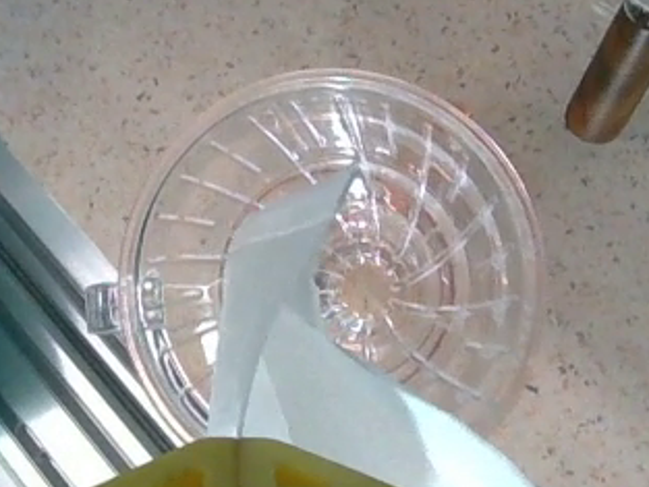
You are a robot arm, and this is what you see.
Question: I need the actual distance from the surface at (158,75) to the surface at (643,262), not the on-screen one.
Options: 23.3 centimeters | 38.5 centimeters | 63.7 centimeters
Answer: 23.3 centimeters

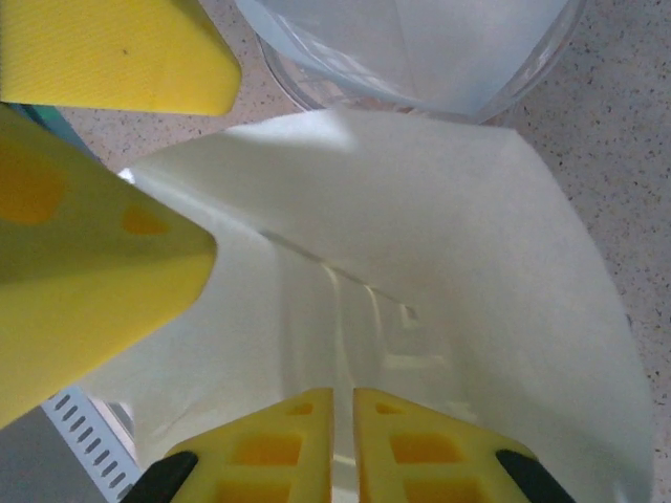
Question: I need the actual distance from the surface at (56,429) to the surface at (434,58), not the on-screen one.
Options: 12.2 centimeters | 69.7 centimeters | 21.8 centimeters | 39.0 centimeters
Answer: 39.0 centimeters

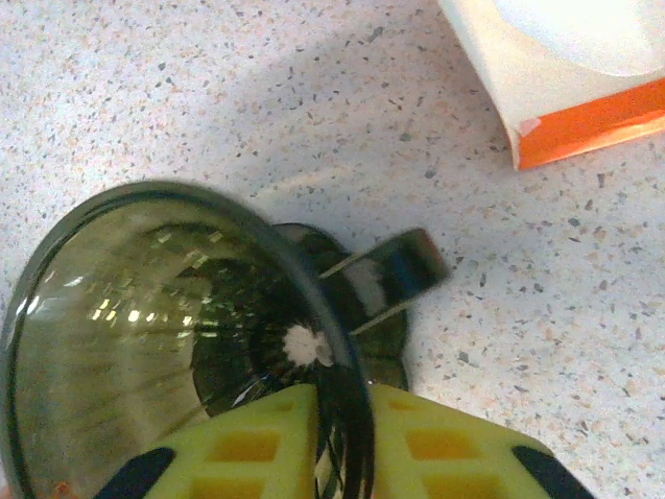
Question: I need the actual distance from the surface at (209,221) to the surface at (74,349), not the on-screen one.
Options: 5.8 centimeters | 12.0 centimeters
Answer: 5.8 centimeters

